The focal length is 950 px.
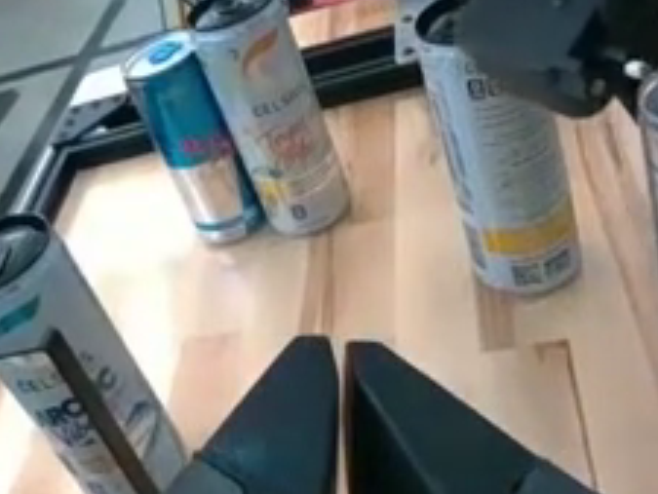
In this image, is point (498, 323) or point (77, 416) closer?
point (77, 416)

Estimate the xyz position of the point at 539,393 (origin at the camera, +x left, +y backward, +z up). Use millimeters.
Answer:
(-99, -463, -69)

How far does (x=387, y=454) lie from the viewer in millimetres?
82

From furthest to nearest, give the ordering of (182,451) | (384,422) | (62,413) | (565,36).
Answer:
(182,451)
(62,413)
(565,36)
(384,422)

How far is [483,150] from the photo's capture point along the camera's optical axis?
0.45 meters

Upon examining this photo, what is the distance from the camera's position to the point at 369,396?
90 mm

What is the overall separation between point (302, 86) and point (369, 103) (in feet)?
0.51

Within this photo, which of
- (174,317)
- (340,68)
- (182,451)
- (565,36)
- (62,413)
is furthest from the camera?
(340,68)

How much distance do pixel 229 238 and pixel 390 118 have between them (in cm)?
15.3

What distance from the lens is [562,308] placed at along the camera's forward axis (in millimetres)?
501

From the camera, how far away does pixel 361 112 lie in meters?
0.71

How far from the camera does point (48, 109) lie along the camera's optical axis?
115.90 inches

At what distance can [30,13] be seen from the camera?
368.3 cm

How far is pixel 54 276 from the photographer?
0.40 metres

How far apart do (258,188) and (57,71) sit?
2.77 metres

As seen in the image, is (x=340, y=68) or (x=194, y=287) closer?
(x=194, y=287)

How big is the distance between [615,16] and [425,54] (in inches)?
6.25

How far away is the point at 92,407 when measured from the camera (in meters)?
0.33

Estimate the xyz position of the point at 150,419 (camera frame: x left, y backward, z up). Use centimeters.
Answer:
(8.9, -46.5, -8.5)

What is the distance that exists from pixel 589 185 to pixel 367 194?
140 mm

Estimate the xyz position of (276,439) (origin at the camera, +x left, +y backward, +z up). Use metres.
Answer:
(0.005, -0.078, -0.016)

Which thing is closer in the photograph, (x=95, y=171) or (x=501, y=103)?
(x=501, y=103)

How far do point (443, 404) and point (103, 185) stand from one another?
2.255ft
